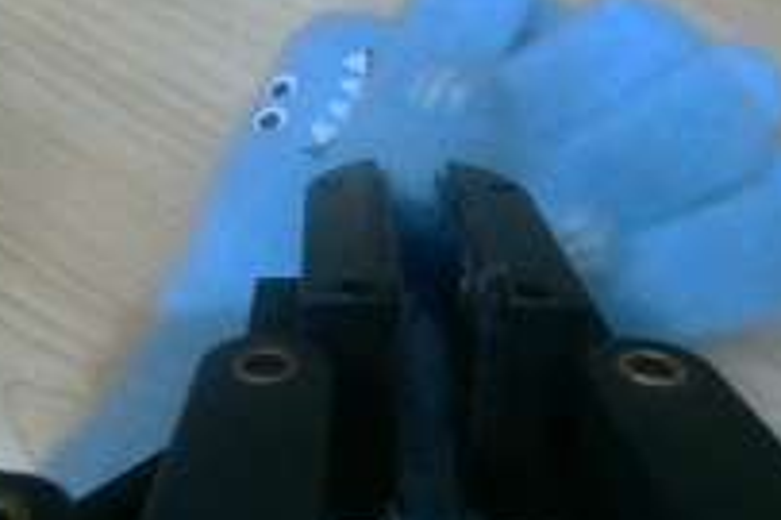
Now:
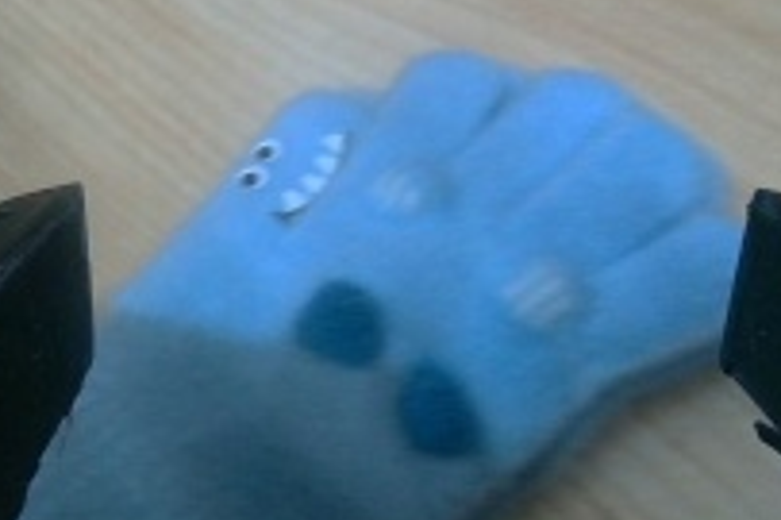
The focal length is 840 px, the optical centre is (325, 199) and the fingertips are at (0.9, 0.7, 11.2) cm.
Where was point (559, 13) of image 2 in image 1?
out of view
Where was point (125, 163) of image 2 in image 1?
[133, 149]
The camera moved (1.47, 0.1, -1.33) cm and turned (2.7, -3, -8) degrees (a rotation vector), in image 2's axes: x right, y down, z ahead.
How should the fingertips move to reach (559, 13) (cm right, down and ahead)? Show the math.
In image 1: out of view, so can't triangulate
Depth ≈ 18.5 cm
Right of the camera = (x - centre x) · depth / focal length = (559 - 325) · 18.5 / 840 = 5.2 cm
Down from the camera = (y - centre y) · depth / focal length = (13 - 199) · 18.5 / 840 = -4.1 cm
From the fingertips = (right, down, depth) - fingertips = (5.2, -4.1, 18.5) - (0.9, 0.7, 11.2) = (4.3, -4.8, 7.3) cm
Is that point where the fingertips would close? no
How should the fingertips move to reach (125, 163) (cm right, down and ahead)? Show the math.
In image 1: (133, 149)
Lens distortion: small
Without the rotation = (133, 149) rotated by (-2.7, 3, 8) degrees = (185, 166)
Disparity in x = 185 - 125 = 60 px
Pixels from centre = 185 - 325 = -140 px
Depth = (focal length · move right - pixels from centre · move ahead) / disparity = (840 · 1.47 - (-140) · (-1.33)) / 60 = (1234.8 - 186.2) / 60 = 1048.6 / 60 = 17.5 cm
Right of the camera = (x - centre x) · depth / focal length = (125 - 325) · 17.5 / 840 = -4.2 cm
Down from the camera = (y - centre y) · depth / focal length = (163 - 199) · 17.5 / 840 = -0.8 cm
From the fingertips = (right, down, depth) - fingertips = (-4.2, -0.8, 17.5) - (0.9, 0.7, 11.2) = (-5.1, -1.5, 6.3) cm
Is that point where the fingertips would close? no
